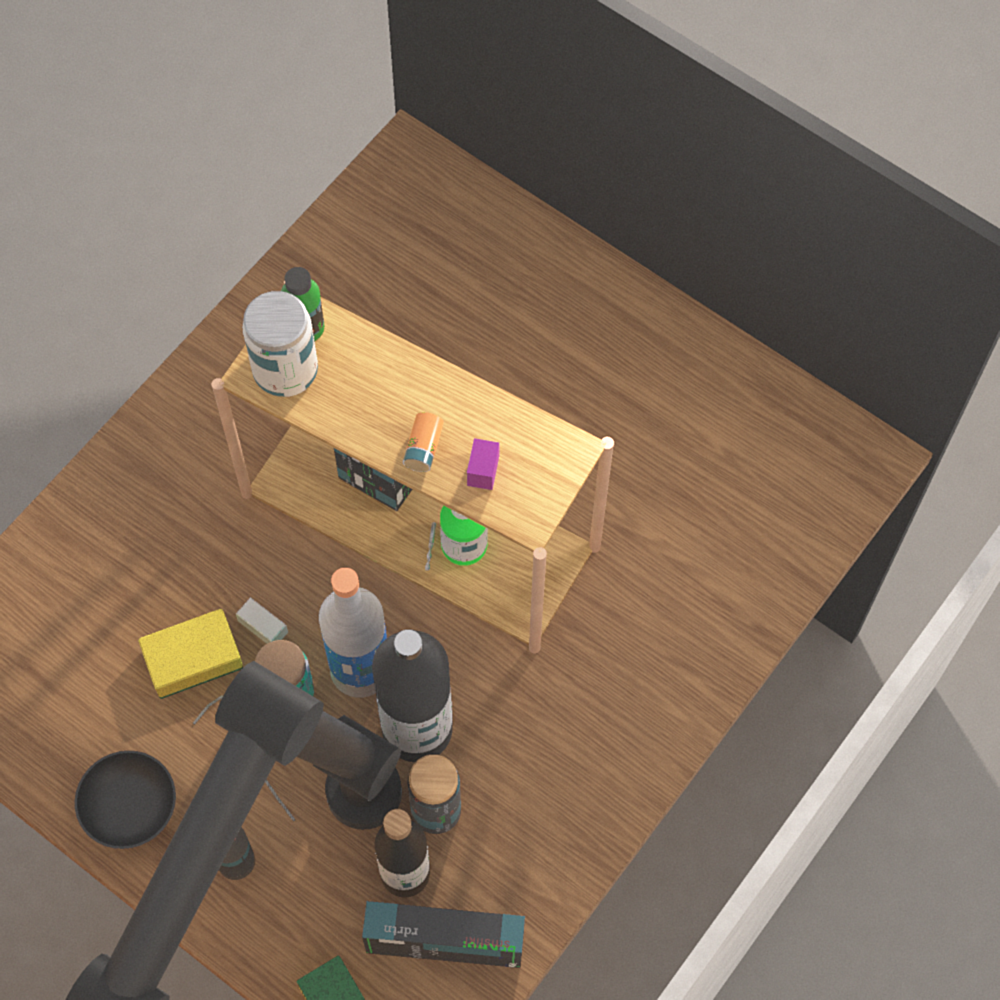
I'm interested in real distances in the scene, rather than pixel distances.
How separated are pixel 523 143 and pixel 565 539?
55.3cm

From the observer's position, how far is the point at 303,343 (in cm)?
228.0

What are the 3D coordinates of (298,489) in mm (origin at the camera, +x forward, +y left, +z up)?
(2655, 264, 14)

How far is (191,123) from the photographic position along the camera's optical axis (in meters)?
3.752

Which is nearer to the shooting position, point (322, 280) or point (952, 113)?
point (322, 280)

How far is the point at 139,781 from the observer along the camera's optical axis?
8.193 feet

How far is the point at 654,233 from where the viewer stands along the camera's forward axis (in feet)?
8.906

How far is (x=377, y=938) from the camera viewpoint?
233.3 centimetres

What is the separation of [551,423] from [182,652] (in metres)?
0.560

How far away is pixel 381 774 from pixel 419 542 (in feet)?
1.285

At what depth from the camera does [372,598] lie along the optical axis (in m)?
2.382

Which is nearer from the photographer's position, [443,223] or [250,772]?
[250,772]

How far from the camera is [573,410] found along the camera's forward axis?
2713 mm

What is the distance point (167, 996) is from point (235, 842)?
38.6cm

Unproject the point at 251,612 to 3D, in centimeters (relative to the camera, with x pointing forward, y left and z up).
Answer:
(256.3, 31.4, -14.2)

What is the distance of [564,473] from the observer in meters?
2.331

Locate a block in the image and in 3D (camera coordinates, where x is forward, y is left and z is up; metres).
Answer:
[483, 464], at (2.295, 0.019, 0.040)

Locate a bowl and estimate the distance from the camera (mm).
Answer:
(125, 799), 2488 mm
